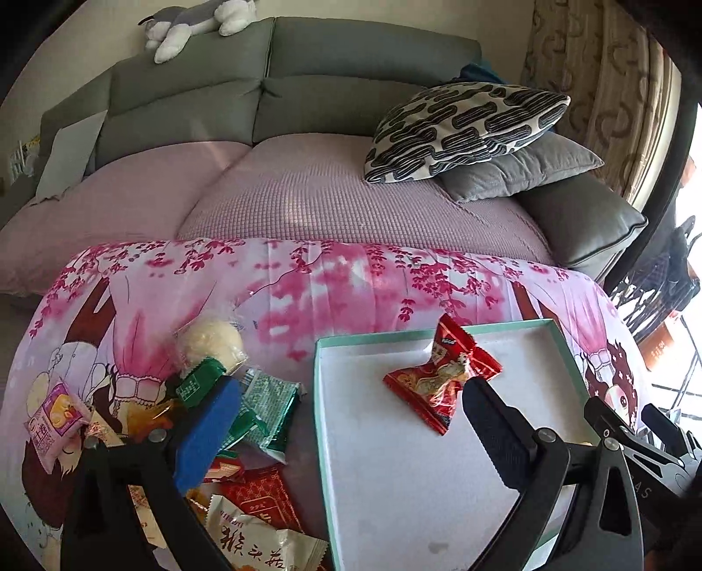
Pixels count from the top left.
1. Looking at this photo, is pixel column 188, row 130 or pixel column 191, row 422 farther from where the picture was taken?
pixel column 188, row 130
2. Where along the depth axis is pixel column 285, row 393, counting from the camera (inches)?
around 7.8 inches
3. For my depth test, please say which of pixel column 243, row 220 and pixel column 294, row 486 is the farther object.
pixel column 243, row 220
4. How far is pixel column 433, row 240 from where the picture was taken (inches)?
around 15.8 inches
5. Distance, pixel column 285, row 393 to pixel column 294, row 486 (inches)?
around 3.1 inches
